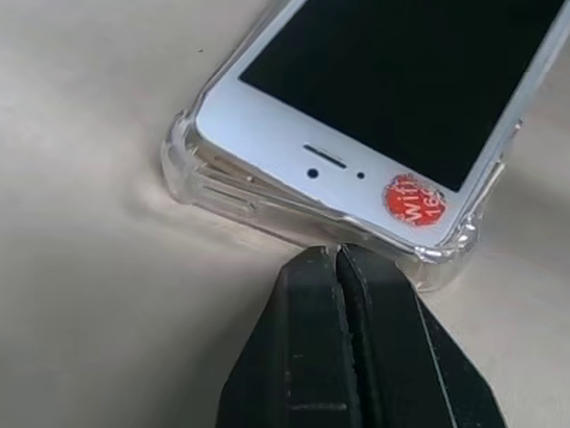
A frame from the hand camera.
From the small red round sticker seen at (412, 201), how far is the spot at pixel (175, 173) (inches)?
~1.8in
Camera-to-spot at pixel (175, 173) range (inches)?
~4.2in
Please report the distance between the lens and the small red round sticker seen at (412, 201). I need it in inches.
~4.1in
Which has more distance from the camera: the spot at pixel (69, 288) or the spot at pixel (21, 55)?
the spot at pixel (21, 55)
What's the distance to the spot at pixel (336, 89) from the camera position (inches)?
~4.6in
